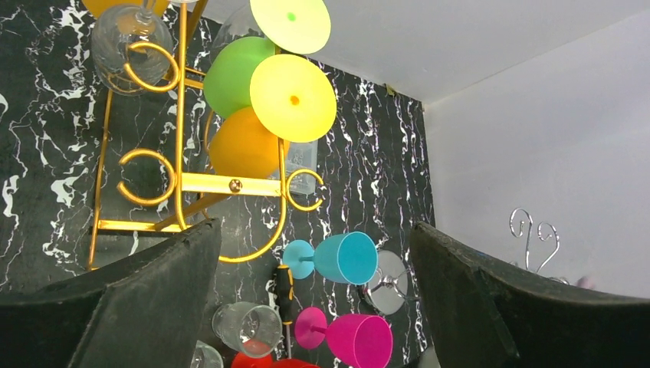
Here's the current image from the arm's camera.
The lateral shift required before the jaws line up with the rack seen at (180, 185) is 9 centimeters to the left.
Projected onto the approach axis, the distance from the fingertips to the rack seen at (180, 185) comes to 5 centimeters.
